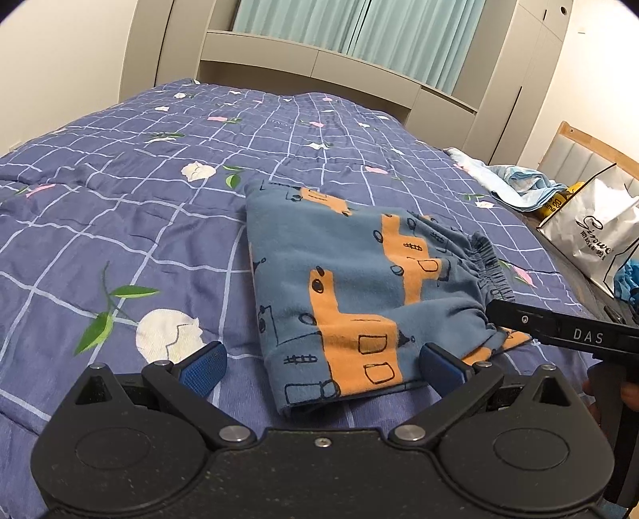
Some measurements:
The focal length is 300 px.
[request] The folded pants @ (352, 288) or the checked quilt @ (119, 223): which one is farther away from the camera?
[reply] the checked quilt
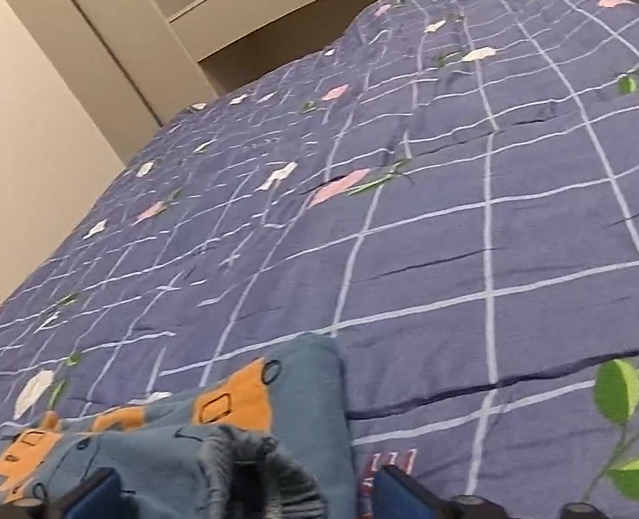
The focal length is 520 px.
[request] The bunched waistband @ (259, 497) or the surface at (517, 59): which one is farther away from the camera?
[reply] the surface at (517, 59)
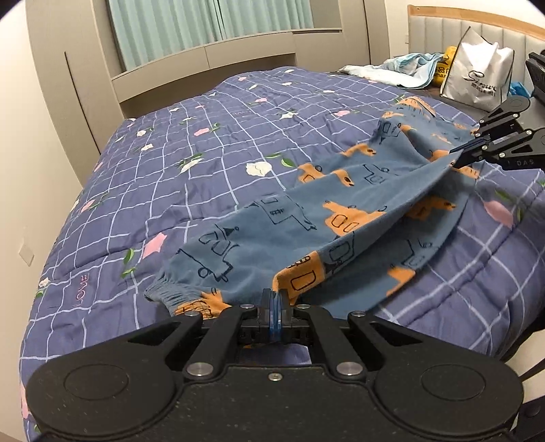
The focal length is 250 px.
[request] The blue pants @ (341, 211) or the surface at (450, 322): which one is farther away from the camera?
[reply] the blue pants @ (341, 211)
